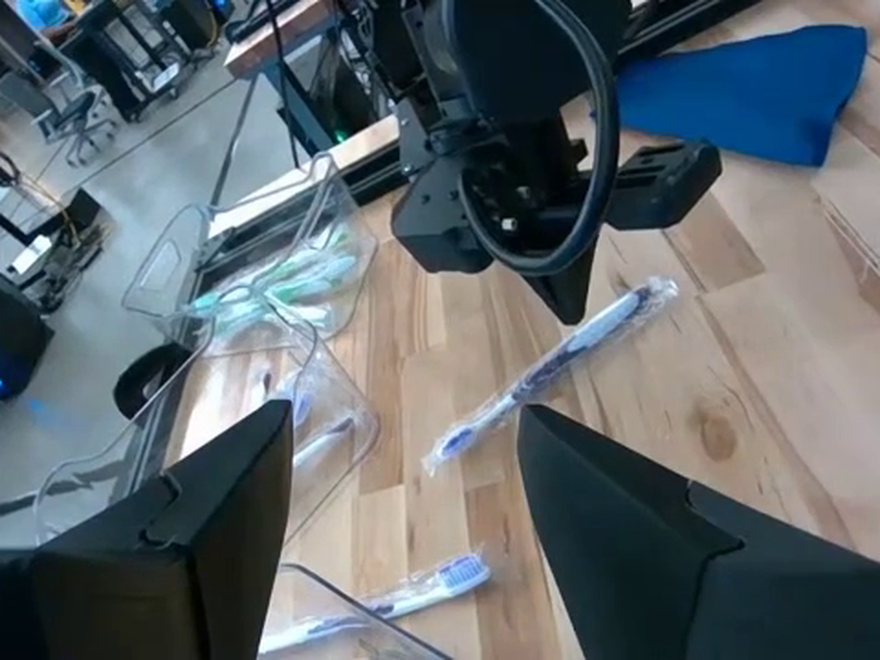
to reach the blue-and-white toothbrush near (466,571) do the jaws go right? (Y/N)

Y

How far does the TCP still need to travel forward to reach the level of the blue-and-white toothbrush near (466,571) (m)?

0.193 meters

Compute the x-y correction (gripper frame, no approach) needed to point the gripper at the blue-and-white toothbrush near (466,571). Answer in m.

right by 0.055 meters, down by 0.202 meters

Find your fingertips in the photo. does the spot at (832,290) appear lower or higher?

higher

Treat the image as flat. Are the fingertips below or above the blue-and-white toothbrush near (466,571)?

above

